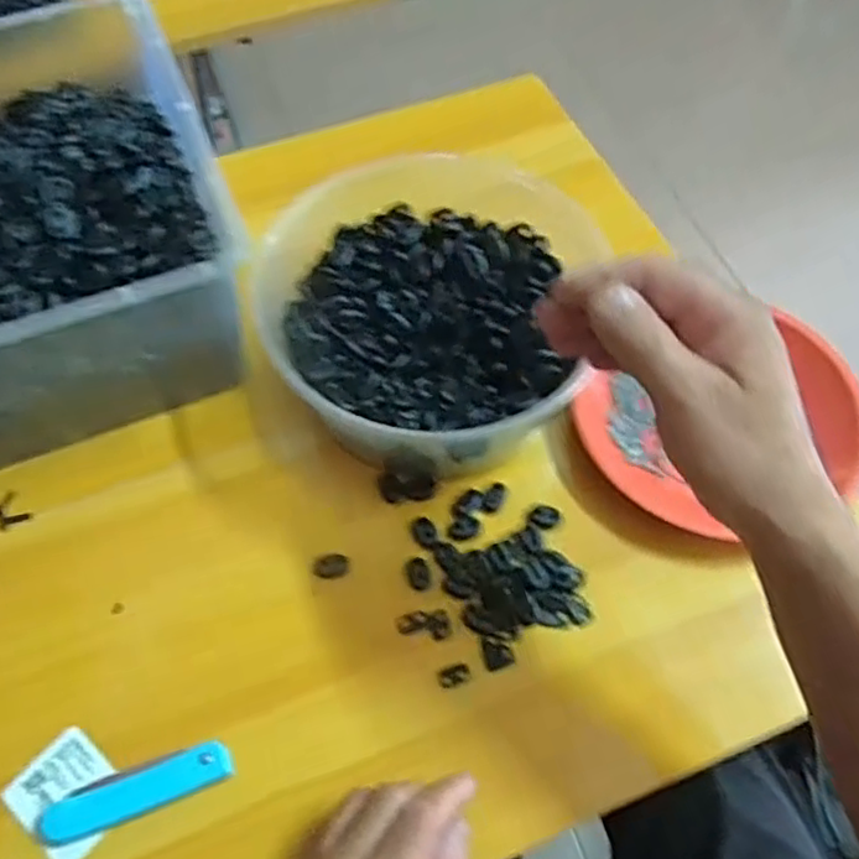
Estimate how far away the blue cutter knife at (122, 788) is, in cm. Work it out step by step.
Opposite edges: (36, 834), (230, 753)
Actual size across the line of sight ≈ 11.4 cm
Size in pixels = sqrt((230 - 36)^2 + (834 - 753)^2) = 210 px
Focal length ≈ 770 px
Distance from the camera = focal length * actual size / size in pixels = 770 * 11.4 / 210 = 41.8 cm
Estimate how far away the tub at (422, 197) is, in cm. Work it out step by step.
Opposite edges: (256, 252), (612, 252)
Actual size across the line of sight ≈ 24.4 cm
Size in pixels = 612 - 256 = 356 px
Distance from the camera = focal length * actual size / size in pixels = 770 * 24.4 / 356 = 52.8 cm
